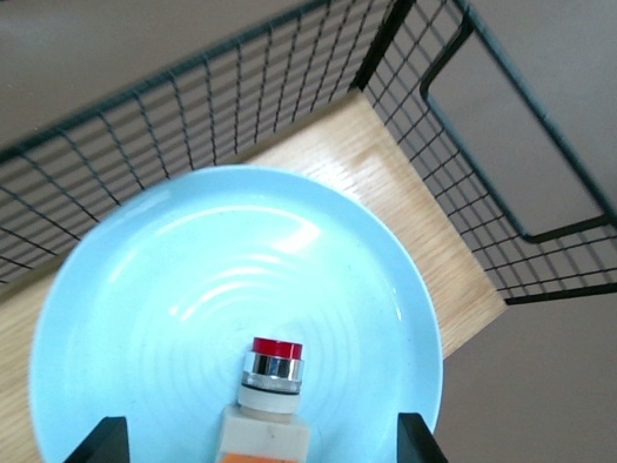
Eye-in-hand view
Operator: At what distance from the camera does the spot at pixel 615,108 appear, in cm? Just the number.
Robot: 60.6
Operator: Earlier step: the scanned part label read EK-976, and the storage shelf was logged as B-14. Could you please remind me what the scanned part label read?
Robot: The scanned part label read EK-976.
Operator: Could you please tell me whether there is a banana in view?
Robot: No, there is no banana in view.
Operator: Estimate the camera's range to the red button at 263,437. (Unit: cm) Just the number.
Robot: 22.8
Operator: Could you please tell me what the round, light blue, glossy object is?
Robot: It is a plate.
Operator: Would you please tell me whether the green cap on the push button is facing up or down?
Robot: The button's cap is red, not green.
